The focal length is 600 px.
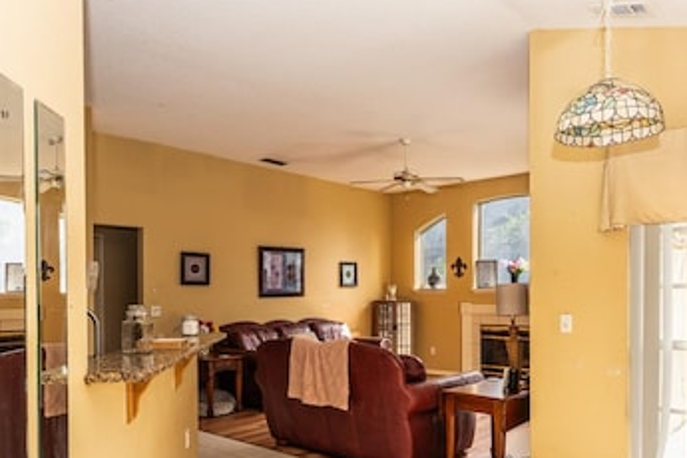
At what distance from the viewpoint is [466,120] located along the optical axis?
5904 millimetres

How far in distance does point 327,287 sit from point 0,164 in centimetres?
726

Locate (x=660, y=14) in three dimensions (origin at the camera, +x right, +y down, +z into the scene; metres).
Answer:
(1.66, -1.10, 3.31)

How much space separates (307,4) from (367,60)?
923 mm

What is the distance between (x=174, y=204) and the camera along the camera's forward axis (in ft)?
22.9

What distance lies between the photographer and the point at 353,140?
21.7 ft

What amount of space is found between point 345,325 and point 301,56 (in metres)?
5.00

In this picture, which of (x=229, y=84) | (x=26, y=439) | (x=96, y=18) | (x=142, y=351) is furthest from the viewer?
(x=229, y=84)

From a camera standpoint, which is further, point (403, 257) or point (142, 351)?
point (403, 257)

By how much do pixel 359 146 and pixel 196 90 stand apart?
93.4 inches

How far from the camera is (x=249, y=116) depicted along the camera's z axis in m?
5.69

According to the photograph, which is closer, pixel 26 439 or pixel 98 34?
pixel 26 439

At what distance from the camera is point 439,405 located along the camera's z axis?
419 cm

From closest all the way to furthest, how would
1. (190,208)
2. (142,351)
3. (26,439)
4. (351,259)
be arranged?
(26,439)
(142,351)
(190,208)
(351,259)

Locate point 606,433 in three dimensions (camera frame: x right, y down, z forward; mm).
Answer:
(1555, 1209, 3443)

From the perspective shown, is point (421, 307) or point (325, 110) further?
point (421, 307)

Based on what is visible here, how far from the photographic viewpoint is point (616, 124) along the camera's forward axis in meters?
2.52

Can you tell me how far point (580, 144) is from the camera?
8.91 feet

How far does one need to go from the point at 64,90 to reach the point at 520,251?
289 inches

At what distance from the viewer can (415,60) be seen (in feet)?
14.2

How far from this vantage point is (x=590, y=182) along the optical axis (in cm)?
367

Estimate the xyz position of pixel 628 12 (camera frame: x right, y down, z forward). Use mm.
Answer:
(1502, -1120, 3329)

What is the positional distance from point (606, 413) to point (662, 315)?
0.65 meters
